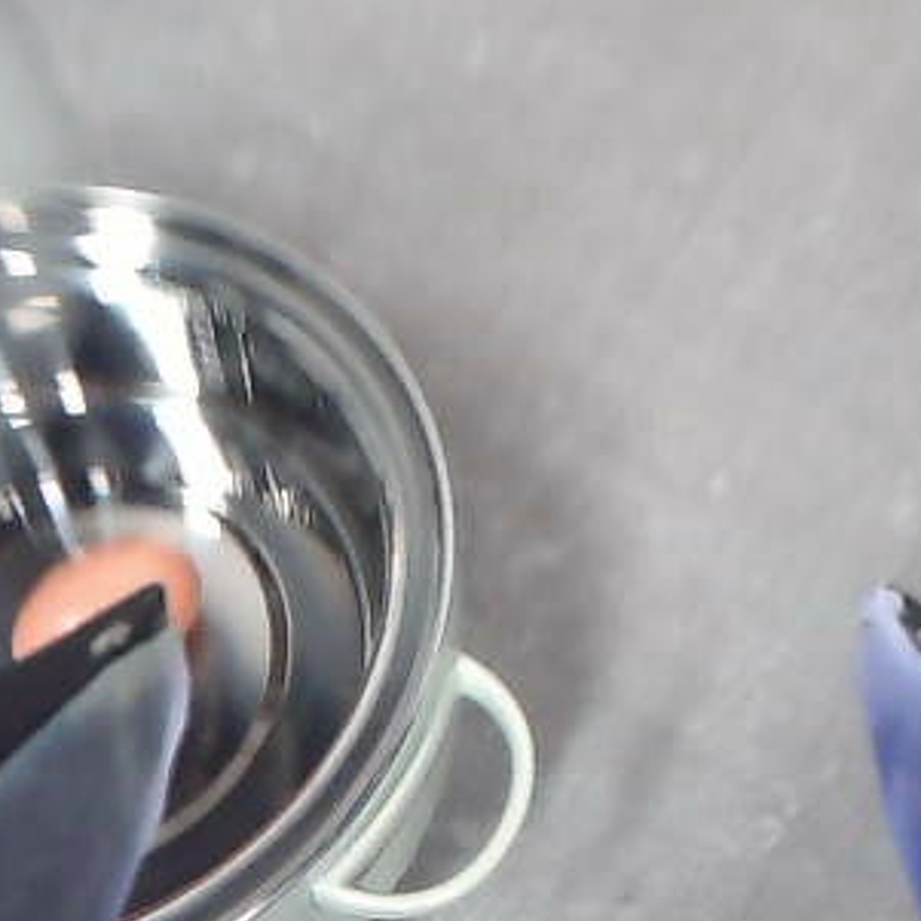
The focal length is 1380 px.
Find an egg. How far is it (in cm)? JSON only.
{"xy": [84, 585], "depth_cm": 41.9}
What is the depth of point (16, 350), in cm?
44.3
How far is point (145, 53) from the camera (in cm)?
64.3
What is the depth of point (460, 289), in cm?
58.7
